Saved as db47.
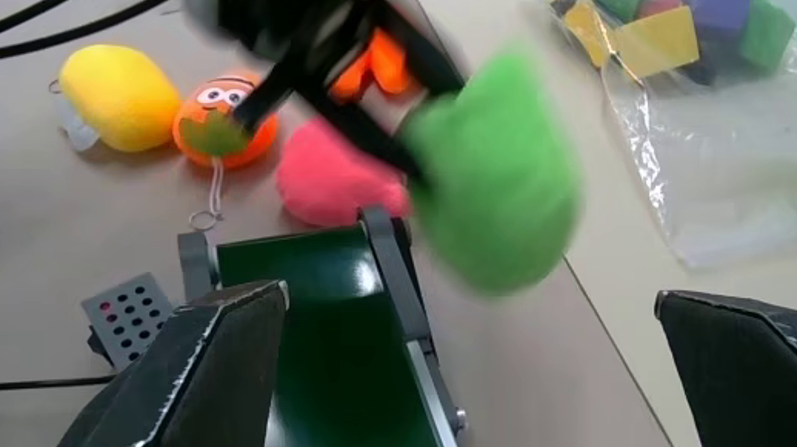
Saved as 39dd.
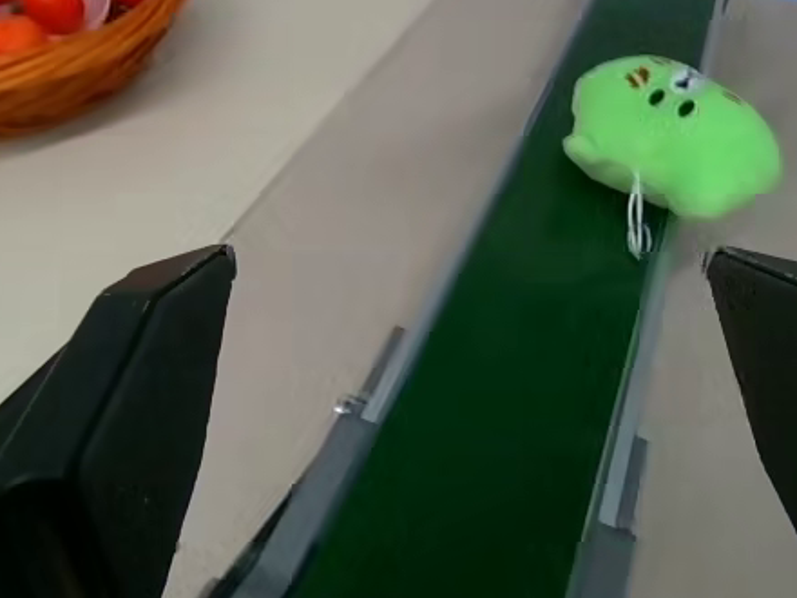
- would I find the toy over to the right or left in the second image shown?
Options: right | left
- right
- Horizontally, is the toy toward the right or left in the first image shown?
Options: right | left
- left
